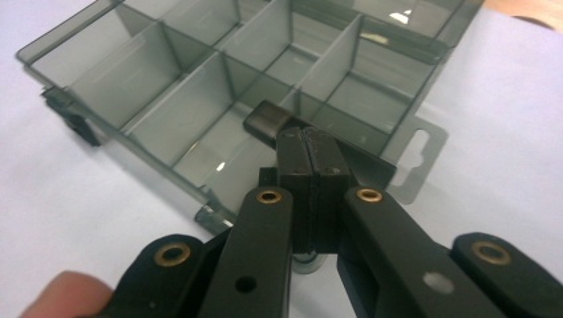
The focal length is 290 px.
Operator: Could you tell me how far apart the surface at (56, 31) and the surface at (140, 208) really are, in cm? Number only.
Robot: 11.7
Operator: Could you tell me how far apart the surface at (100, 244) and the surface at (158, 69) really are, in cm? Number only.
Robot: 10.8
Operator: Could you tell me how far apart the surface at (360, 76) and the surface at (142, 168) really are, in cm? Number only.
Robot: 14.6
